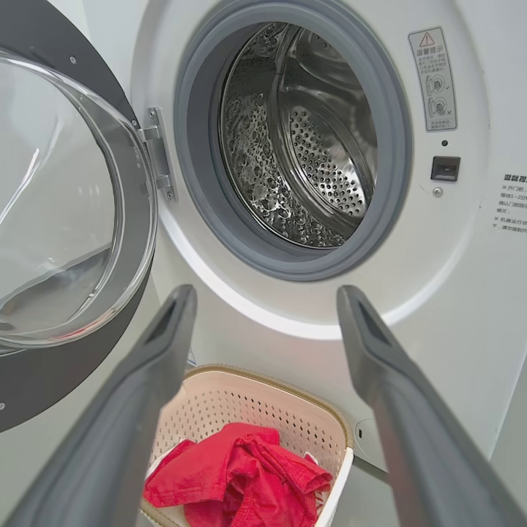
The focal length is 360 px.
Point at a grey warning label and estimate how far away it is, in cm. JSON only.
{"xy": [430, 48], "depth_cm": 26.8}
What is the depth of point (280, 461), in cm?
45.2
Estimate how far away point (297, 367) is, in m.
0.506
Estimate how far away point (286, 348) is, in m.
0.501
